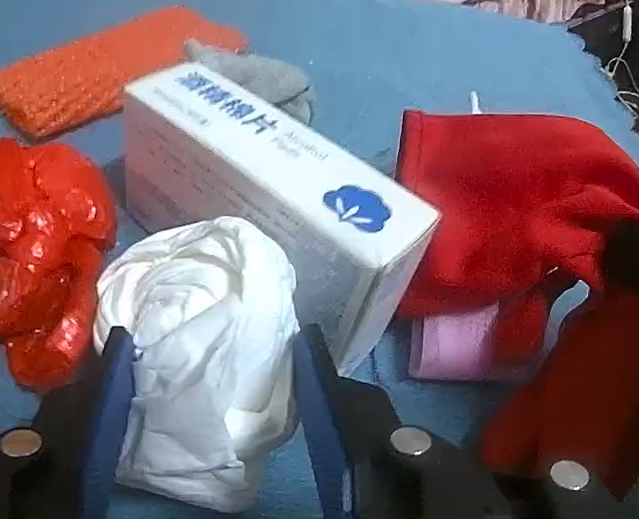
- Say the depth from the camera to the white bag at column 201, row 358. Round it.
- about 0.11 metres
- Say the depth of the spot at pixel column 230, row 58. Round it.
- about 0.23 metres
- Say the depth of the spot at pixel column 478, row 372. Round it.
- about 0.17 metres
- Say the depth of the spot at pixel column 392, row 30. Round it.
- about 0.35 metres
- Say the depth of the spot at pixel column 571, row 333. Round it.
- about 0.15 metres
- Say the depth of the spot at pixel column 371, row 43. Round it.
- about 0.33 metres
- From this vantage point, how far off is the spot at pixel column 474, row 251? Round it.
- about 0.17 metres
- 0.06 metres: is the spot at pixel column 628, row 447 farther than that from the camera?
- yep
